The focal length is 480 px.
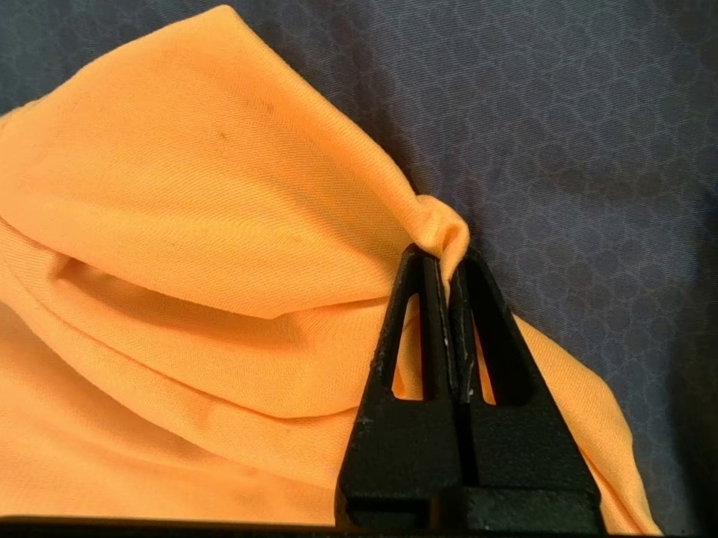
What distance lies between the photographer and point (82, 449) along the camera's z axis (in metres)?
0.14

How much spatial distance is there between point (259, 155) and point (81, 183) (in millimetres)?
44

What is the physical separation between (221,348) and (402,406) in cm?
6.3

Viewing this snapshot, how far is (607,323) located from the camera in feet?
0.39

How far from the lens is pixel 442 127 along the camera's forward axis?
117mm

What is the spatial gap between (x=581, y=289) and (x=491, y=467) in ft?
0.21

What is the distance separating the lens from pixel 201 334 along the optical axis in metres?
0.13

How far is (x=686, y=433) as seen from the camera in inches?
4.71

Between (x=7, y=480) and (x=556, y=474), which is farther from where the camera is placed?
(x=7, y=480)

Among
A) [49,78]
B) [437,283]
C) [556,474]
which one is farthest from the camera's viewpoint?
[49,78]

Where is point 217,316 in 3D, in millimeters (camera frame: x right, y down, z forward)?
(-36, 12, 127)

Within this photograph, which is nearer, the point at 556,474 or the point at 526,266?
the point at 556,474

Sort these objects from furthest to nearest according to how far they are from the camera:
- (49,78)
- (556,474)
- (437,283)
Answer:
1. (49,78)
2. (437,283)
3. (556,474)

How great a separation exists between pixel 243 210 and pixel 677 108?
104mm

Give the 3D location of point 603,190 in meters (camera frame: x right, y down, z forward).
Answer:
(0.060, -0.019, 0.112)

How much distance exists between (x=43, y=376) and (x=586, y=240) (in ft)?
0.50

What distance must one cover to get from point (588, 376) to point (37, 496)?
0.16 metres

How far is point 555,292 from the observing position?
12.1 centimetres

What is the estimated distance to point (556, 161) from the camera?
0.371 feet

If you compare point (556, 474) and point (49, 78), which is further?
point (49, 78)

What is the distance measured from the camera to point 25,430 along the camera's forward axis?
0.14 meters

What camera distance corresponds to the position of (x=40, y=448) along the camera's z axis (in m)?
0.14

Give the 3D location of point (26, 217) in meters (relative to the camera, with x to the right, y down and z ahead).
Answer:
(-0.082, -0.013, 0.125)
